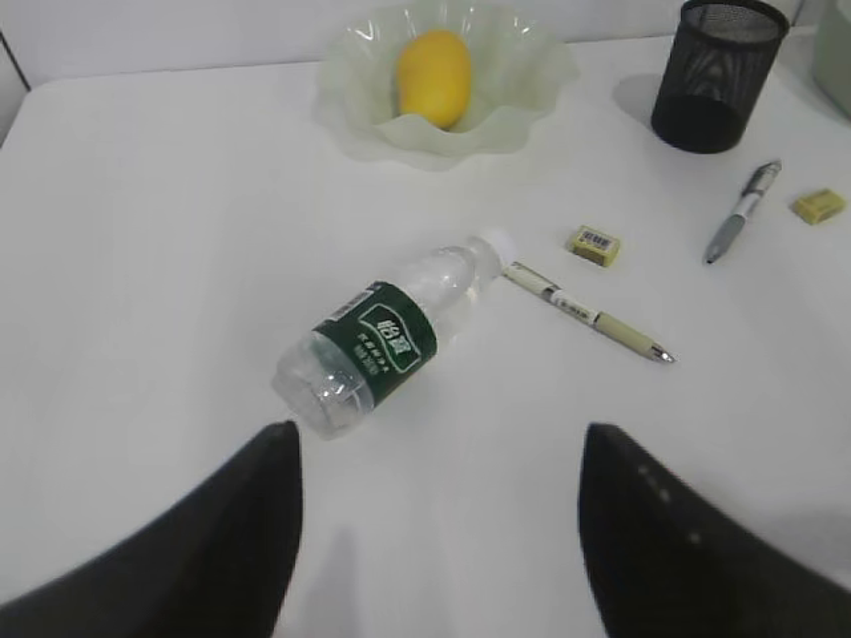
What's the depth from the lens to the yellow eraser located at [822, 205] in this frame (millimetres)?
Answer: ~502 mm.
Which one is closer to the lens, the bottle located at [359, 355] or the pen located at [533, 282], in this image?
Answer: The bottle.
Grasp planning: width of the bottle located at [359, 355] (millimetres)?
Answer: ~56 mm.
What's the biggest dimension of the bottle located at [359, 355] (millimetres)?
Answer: ~183 mm.
